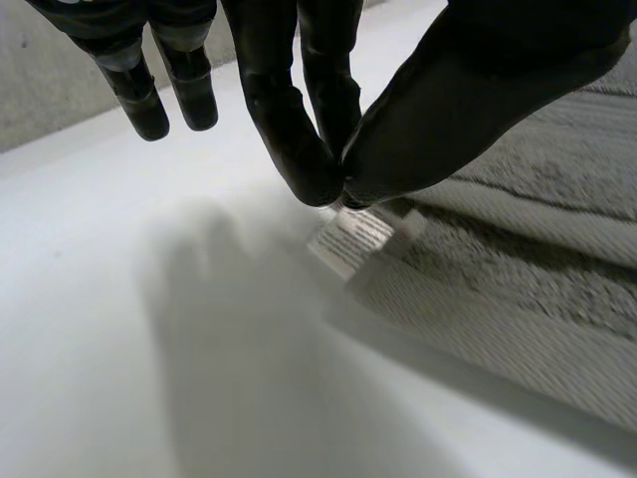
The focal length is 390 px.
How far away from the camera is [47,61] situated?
19.08 inches

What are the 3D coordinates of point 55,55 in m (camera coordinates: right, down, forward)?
(-0.332, -0.235, 0.486)

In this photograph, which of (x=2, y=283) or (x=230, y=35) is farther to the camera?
(x=230, y=35)

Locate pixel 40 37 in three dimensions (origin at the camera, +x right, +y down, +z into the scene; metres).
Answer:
(-0.340, -0.250, 0.472)

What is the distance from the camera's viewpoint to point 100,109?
0.534 meters

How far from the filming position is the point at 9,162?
44.4 centimetres

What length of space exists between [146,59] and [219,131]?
0.961ft

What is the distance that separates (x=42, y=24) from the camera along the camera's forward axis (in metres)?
0.469

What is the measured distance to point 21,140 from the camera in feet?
1.648

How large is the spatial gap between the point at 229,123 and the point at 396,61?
0.579 ft

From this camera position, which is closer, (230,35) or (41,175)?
(41,175)

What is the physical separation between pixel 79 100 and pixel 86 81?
27 millimetres

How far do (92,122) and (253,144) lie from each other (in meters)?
0.328

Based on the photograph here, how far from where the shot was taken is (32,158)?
435mm

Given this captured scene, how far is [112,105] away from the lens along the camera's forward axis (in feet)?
1.770

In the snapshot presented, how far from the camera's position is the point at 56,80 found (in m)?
0.497

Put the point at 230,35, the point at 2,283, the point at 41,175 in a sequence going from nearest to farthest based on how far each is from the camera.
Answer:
1. the point at 2,283
2. the point at 41,175
3. the point at 230,35
